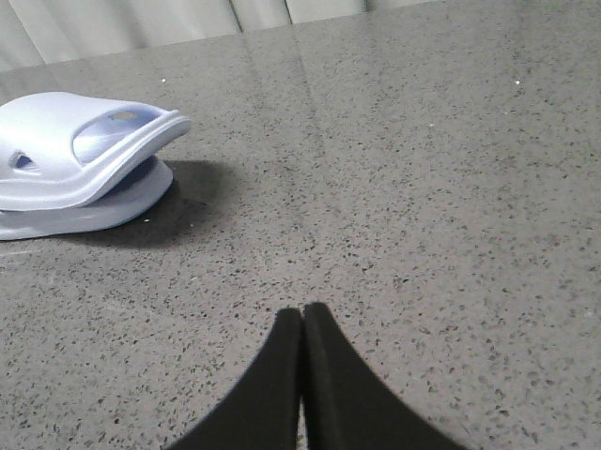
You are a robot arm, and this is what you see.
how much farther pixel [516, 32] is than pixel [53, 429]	18 centimeters
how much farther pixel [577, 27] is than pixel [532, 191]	13 centimeters
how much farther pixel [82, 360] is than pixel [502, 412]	8 centimeters
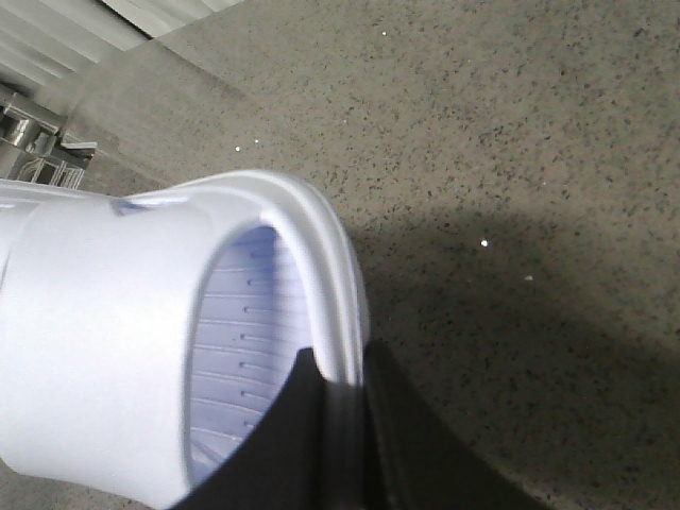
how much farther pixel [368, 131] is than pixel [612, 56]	10 centimeters
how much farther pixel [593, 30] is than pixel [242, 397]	10 centimeters
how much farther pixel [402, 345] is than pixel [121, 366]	13 centimeters
